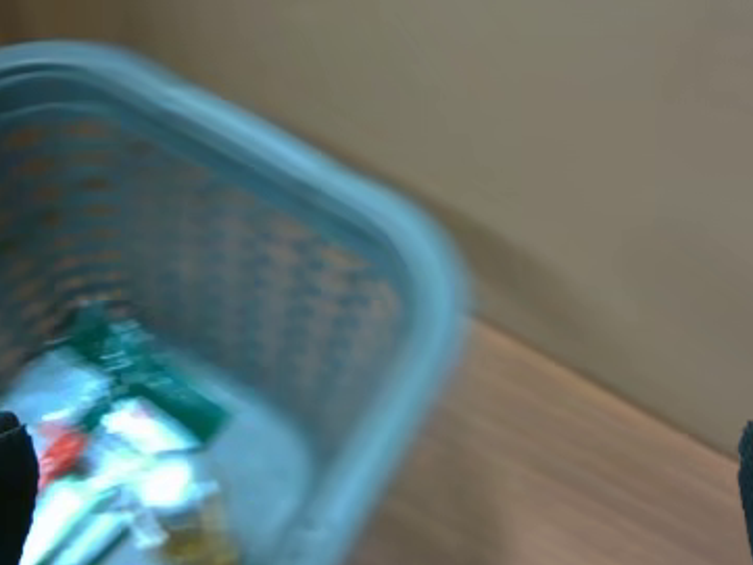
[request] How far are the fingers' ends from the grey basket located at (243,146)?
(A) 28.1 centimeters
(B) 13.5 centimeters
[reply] (A)
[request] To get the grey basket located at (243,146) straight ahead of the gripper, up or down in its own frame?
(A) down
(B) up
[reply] (A)
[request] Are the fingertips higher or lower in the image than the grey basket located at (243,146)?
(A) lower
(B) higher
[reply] (A)
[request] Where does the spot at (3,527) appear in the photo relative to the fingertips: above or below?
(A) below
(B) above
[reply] (A)
